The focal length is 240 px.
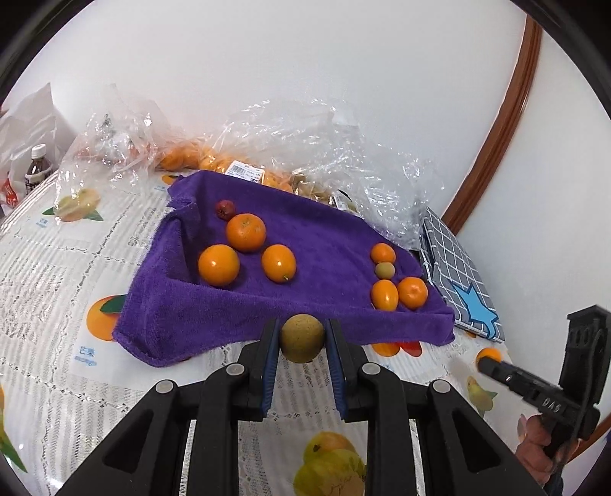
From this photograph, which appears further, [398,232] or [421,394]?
[398,232]

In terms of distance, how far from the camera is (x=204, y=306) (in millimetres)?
135

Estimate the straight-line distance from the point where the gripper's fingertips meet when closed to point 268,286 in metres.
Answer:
0.088

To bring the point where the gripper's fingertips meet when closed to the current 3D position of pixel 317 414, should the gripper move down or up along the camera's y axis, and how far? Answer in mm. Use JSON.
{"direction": "down", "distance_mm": 70}

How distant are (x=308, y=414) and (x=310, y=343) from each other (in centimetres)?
7.3

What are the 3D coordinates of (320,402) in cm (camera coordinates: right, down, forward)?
(1.4, 10.0, 15.0)

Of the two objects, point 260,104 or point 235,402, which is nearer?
point 235,402

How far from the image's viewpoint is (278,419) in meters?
0.127

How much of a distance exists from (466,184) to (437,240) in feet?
1.113

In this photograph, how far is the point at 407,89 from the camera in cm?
39.4

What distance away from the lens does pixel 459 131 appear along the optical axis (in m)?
0.481

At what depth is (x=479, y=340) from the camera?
32.1cm

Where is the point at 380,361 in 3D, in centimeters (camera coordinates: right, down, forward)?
(7.6, 9.4, 20.6)

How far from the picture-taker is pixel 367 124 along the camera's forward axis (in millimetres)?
447

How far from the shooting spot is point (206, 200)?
26.1 cm

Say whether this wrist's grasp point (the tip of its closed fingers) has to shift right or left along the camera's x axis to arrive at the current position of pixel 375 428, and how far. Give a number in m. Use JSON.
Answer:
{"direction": "right", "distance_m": 0.021}

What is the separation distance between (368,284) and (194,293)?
0.732ft

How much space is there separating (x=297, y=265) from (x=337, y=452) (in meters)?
0.190

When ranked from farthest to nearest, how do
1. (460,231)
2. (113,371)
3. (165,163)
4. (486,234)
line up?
(460,231) > (486,234) > (165,163) > (113,371)

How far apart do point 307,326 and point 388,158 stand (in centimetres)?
35.3

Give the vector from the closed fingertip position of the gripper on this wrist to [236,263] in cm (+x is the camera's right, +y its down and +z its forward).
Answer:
(-5.1, -3.6, 5.2)

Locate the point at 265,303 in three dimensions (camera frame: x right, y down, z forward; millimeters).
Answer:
(-24, 25, 154)

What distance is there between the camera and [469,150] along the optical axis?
1.733 feet

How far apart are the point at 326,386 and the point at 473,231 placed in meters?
0.713

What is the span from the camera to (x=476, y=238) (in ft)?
1.930

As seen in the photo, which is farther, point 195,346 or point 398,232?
point 398,232

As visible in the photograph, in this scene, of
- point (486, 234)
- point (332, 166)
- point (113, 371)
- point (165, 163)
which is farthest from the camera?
point (486, 234)
